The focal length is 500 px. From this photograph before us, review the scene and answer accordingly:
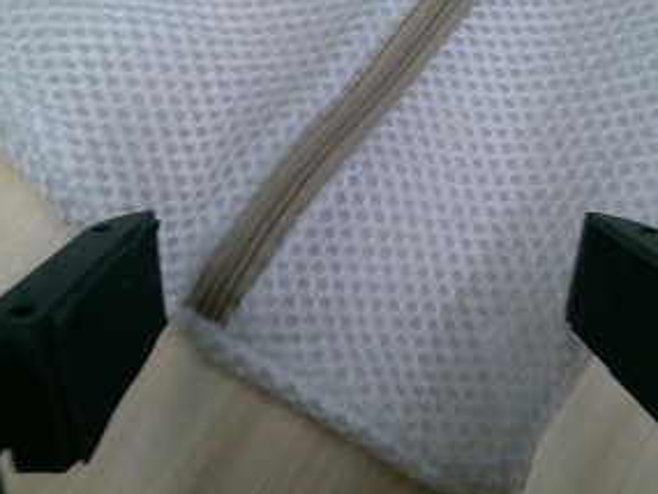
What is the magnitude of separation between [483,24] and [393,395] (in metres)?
0.090

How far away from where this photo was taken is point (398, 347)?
4.04 inches

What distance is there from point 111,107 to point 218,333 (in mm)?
53

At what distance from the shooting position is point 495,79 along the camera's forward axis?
114 mm

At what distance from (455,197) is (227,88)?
56 mm

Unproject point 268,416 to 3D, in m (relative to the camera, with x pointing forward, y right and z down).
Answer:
(0.114, -0.014, 0.038)

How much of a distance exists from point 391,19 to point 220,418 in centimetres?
10.3

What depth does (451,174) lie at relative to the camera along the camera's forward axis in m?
0.109

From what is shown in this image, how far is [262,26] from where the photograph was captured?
0.122m

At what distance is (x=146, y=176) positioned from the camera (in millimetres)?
105

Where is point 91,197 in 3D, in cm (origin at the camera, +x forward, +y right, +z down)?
(10.6, -5.1, -1.1)

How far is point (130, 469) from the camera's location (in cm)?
11.0

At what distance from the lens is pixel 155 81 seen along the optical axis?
0.107 meters

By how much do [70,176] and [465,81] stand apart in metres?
0.090

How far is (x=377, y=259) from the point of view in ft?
0.348

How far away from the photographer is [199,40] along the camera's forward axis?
11.2 cm

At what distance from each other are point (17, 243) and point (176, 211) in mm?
44

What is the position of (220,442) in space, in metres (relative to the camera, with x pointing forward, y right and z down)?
(0.112, -0.024, 0.044)
